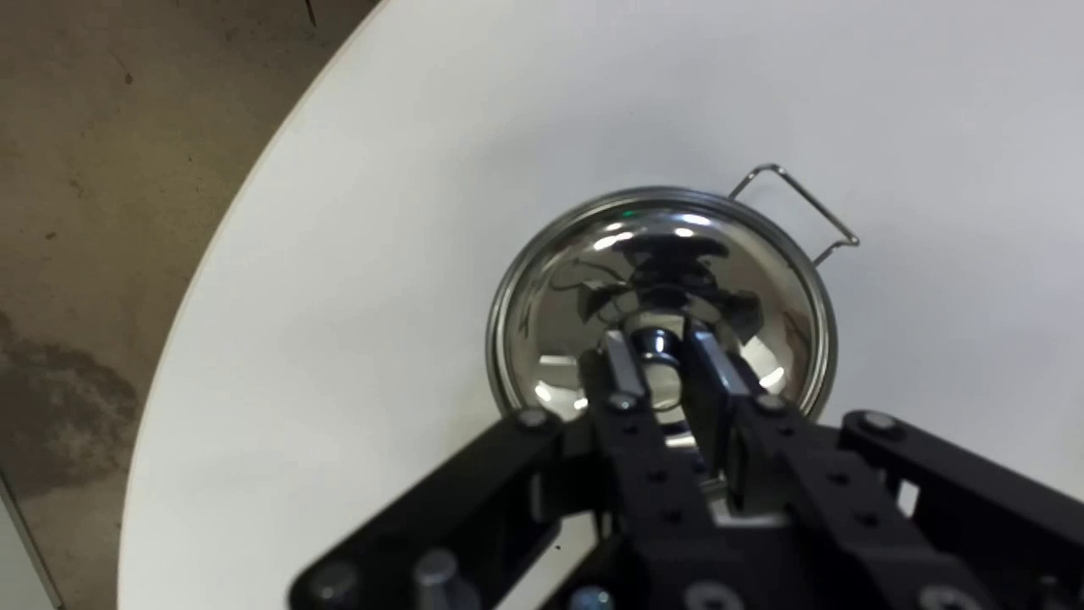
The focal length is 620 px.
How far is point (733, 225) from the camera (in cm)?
17.2
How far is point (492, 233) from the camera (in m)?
0.219
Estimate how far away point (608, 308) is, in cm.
18.1
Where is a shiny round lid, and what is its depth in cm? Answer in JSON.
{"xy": [660, 255], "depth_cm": 17.5}
